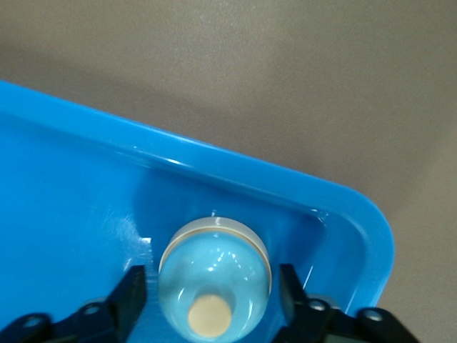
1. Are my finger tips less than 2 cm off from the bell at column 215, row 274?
no
